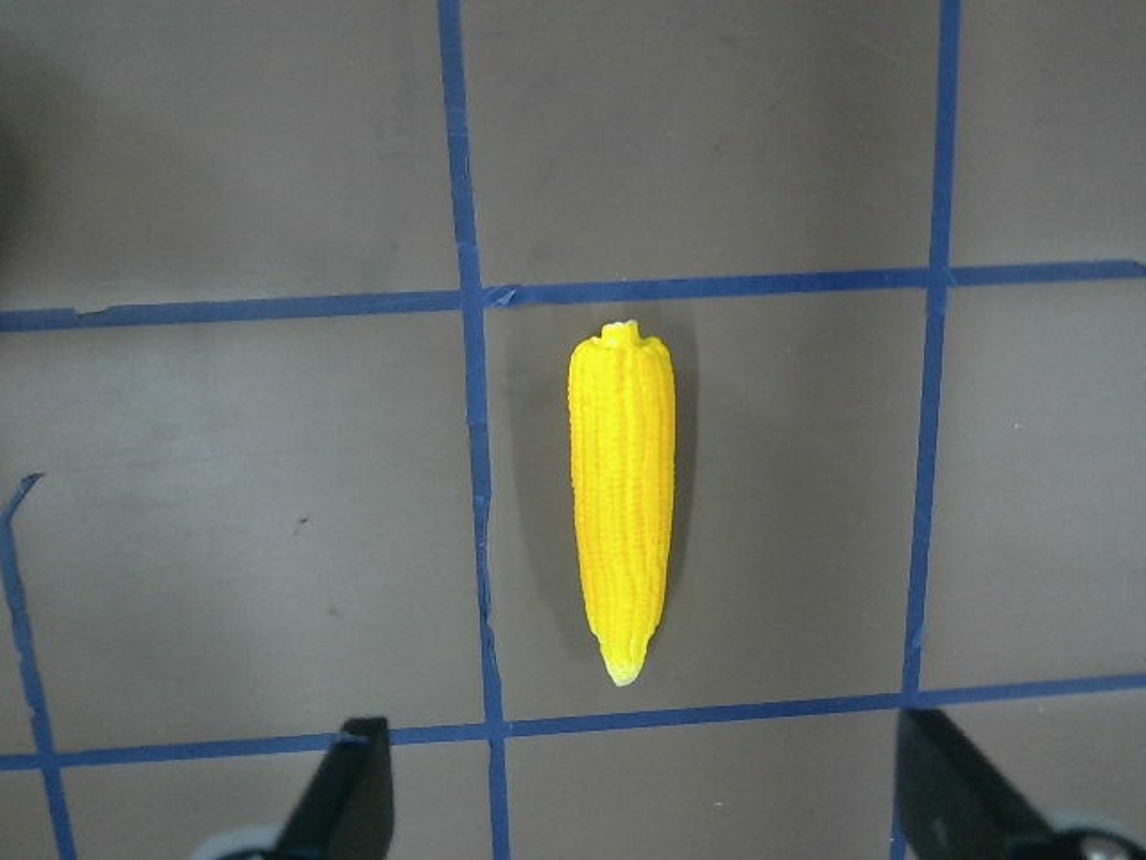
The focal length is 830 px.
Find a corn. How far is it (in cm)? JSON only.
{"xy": [622, 402], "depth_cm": 37.9}
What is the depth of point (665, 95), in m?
0.39
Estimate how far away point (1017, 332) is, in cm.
43.0
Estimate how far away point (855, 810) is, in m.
0.49
